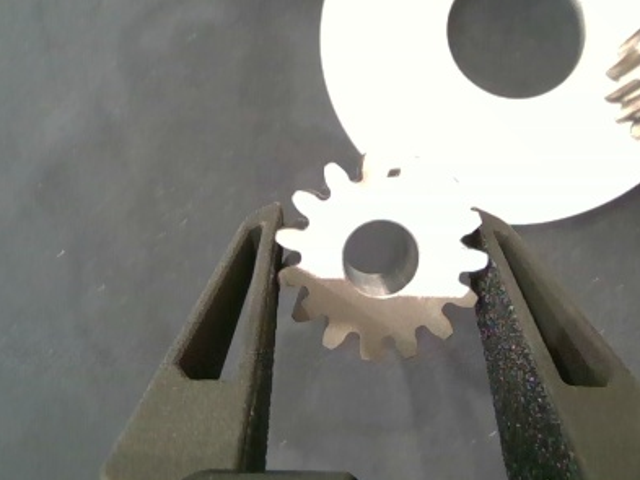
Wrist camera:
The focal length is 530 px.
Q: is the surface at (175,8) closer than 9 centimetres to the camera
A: no
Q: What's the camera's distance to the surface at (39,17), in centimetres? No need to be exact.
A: It's 21 centimetres away.
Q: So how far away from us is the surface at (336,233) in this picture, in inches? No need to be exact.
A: Its depth is about 4 inches.
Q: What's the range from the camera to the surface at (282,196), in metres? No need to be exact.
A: That's 0.20 metres.
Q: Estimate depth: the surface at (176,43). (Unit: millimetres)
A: The surface at (176,43) sits about 207 millimetres away.
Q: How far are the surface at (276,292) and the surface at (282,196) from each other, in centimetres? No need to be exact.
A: Close to 10 centimetres.
